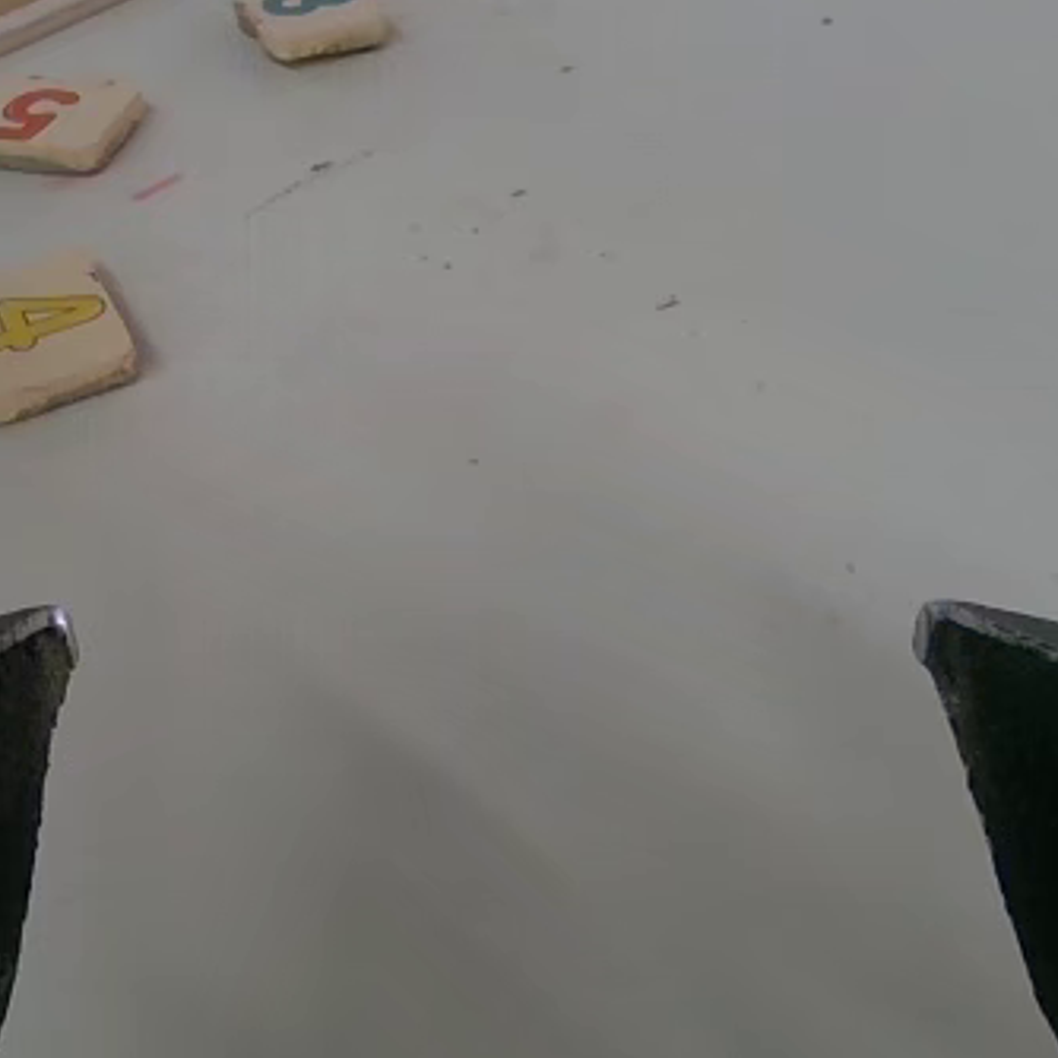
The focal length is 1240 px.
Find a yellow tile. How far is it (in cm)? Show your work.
Location: (308, 17)
Endpoints: (246, 28), (377, 6)
Size in the image = √((377 − 246)² + (28 − 6)²) = 133 px
Real size ≈ 2.9 cm
Distance from the camera = focal length × real size / size in the image = 1240 × 2.9 / 133 = 27.0 cm
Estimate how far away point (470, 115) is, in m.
0.241
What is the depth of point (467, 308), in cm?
19.9
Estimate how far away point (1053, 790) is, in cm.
8.2
